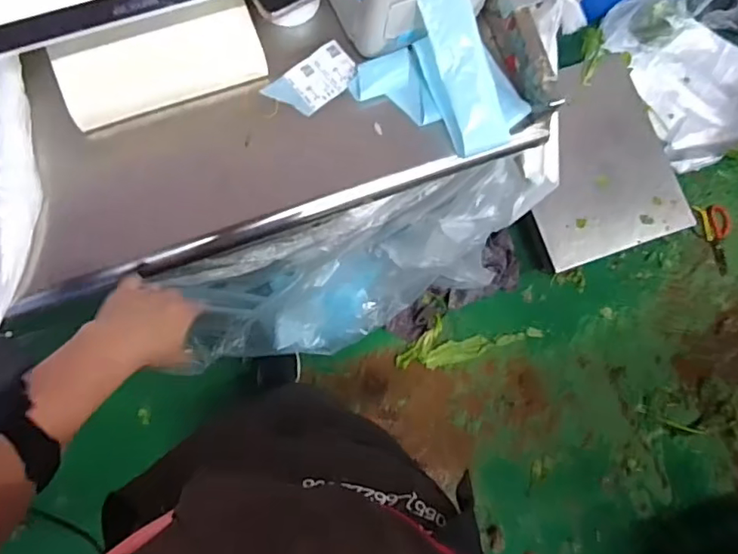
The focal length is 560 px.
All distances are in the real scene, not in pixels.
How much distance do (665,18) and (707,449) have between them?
3.664 ft

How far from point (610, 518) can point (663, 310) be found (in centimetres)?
54.0

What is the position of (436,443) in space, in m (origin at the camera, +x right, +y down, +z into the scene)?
(0.164, 0.401, 1.380)

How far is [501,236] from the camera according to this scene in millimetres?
1376

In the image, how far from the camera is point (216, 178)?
64.9 cm

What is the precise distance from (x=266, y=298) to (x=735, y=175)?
4.277 feet

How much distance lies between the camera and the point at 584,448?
4.577 feet

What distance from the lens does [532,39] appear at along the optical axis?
0.64 metres

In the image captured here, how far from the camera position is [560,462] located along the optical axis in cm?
139.0

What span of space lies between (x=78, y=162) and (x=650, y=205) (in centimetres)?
125.7

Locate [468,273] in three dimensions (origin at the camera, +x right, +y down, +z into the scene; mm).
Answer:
(193, -7, 1095)

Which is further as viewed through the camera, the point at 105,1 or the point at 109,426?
the point at 109,426

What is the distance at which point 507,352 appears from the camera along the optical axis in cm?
140.9

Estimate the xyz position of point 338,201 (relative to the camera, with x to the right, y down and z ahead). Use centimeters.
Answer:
(-3.7, -9.3, 68.4)

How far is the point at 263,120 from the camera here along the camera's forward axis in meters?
0.66

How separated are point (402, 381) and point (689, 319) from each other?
776mm

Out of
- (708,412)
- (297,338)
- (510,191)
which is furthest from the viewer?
(708,412)

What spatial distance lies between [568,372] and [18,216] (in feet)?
4.03

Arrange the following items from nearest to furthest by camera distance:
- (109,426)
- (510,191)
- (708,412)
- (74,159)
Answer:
(74,159), (510,191), (109,426), (708,412)

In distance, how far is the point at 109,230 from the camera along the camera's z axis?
2.089 ft

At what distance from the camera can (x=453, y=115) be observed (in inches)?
25.29

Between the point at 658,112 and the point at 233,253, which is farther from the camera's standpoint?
the point at 658,112

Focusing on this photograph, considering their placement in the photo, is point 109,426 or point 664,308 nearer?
point 109,426
